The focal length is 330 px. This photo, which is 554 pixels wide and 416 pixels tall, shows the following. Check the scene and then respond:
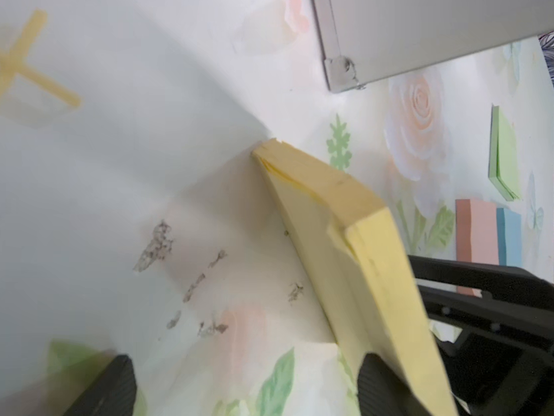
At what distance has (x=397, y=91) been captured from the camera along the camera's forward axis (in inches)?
8.85

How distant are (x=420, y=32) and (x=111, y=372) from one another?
0.150 m

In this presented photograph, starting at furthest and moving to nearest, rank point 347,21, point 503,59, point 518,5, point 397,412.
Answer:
point 503,59 > point 347,21 > point 518,5 > point 397,412

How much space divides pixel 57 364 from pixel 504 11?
0.167m

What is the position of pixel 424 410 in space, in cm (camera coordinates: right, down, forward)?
(3.1, 4.0, 7.7)

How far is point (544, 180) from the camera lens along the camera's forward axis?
636 millimetres

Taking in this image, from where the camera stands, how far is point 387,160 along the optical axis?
0.214 m

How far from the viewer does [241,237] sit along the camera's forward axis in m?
0.129

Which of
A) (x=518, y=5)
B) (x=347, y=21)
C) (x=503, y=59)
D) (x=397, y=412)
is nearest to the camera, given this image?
(x=397, y=412)

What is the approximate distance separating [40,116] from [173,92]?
4.0cm

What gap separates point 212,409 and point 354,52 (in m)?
0.147

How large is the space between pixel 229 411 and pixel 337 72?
14.2 centimetres

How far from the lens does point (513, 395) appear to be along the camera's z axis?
0.453 feet

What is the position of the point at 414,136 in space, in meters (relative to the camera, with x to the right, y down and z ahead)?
(0.096, -0.048, 0.244)

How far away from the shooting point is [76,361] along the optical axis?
0.291ft

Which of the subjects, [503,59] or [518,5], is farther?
[503,59]

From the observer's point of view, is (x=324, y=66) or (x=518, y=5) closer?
(x=518, y=5)

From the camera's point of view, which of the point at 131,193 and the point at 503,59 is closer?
the point at 131,193

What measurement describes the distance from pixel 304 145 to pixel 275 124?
0.065ft

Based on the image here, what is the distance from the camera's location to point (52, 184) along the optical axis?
0.273ft

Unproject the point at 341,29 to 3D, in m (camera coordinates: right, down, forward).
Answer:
(0.029, -0.077, 0.152)

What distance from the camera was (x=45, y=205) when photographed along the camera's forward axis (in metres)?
0.082

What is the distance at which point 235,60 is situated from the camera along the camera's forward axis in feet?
0.412
